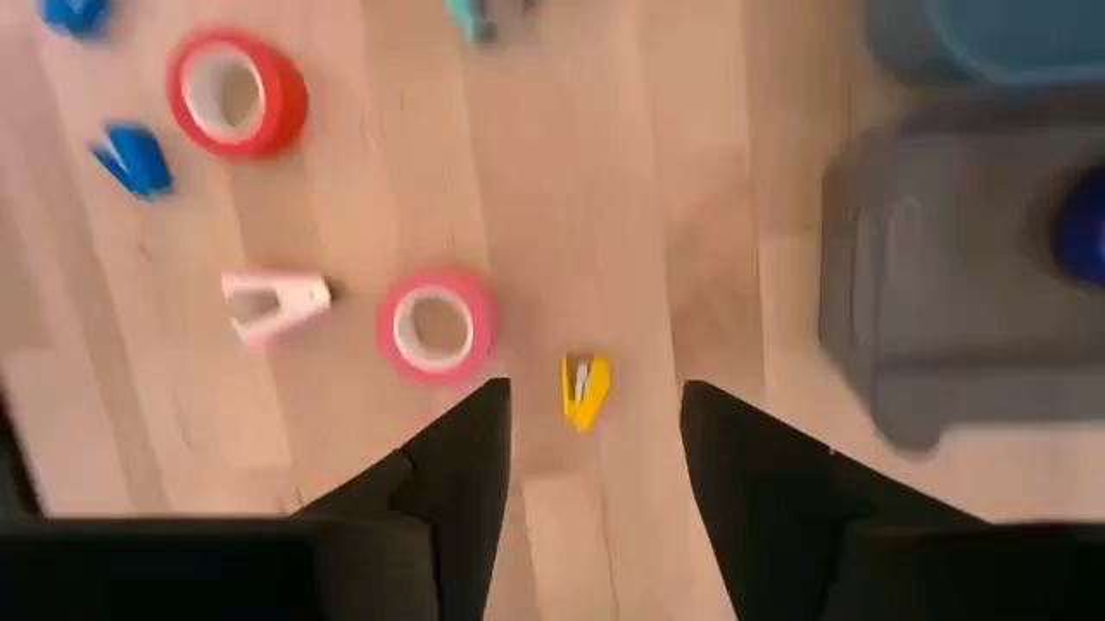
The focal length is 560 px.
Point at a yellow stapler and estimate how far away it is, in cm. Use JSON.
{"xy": [586, 388], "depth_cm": 30.8}
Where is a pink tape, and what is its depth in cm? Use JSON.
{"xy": [435, 325], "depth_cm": 31.8}
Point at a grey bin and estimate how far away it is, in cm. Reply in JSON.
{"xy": [967, 278], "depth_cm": 28.0}
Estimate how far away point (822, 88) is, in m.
0.272
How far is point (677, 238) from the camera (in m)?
0.294
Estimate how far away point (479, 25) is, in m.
0.267
